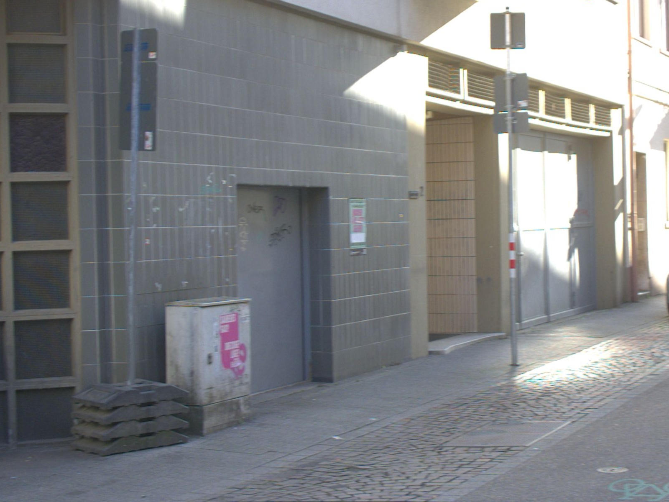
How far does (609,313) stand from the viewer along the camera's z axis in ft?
78.9

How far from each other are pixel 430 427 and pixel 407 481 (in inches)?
108

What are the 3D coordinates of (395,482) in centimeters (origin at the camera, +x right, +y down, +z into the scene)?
(38, 144, 900)

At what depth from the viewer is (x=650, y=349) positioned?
679 inches

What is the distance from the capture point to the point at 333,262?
14.1 m

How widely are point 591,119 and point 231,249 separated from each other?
510 inches

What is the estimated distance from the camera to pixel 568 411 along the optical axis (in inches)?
469

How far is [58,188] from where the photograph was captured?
1058 cm

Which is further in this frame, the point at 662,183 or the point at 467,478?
the point at 662,183

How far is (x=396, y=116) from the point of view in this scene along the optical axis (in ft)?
50.7

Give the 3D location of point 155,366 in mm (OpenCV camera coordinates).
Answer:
(-1370, 876, 10966)

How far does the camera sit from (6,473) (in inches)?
377

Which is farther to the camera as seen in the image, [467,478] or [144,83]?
[144,83]

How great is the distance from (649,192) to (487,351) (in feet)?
36.6

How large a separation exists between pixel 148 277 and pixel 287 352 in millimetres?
3221

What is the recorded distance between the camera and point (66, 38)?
10.6m

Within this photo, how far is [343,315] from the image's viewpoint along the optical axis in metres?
14.1

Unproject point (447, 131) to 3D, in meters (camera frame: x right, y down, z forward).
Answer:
(1.53, -1.61, 19.40)

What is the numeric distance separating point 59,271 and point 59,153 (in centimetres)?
87

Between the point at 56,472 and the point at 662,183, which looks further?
the point at 662,183

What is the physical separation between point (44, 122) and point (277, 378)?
3993mm

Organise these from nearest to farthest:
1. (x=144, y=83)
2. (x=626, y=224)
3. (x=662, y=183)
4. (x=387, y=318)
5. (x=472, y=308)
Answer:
(x=144, y=83), (x=387, y=318), (x=472, y=308), (x=626, y=224), (x=662, y=183)

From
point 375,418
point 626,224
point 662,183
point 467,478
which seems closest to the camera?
point 467,478
